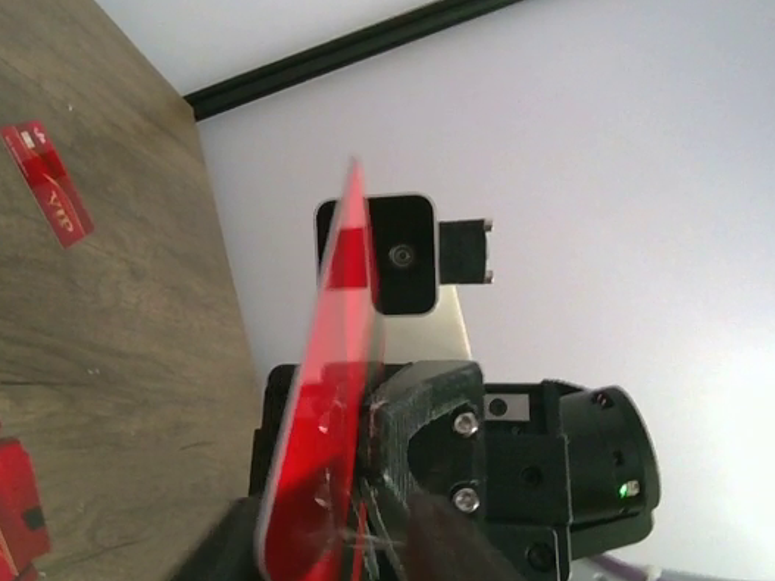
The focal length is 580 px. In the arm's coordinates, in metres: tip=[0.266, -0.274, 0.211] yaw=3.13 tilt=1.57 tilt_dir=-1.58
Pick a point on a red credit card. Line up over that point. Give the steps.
Red credit card: pixel (308, 494)
Where the gripper would land: (339, 529)
Gap right in the image ≈ -0.016 m
Gap up in the image ≈ -0.009 m, after correcting for the viewing angle (in raw pixels, the point is above the landing spot)
Image right, in the arm's axes = (cos(yaw), sin(yaw)) = (cos(3.13), sin(3.13)) = (-1.000, 0.012)
Image up, in the arm's axes = (-sin(yaw), cos(yaw)) = (-0.012, -1.000)
Move = gap right × image right + gap up × image up = -0.016 × (-1.000, 0.012) + (-0.009) × (-0.012, -1.000) = (0.016, 0.009) m
New position = tip + move = (0.266, -0.274) + (0.016, 0.009) = (0.282, -0.265) m
Distance to move = √(0.016² + 0.009²) = 0.018 m
Already lined up (within 0.02 m)? 0.018 < 0.02, so yes
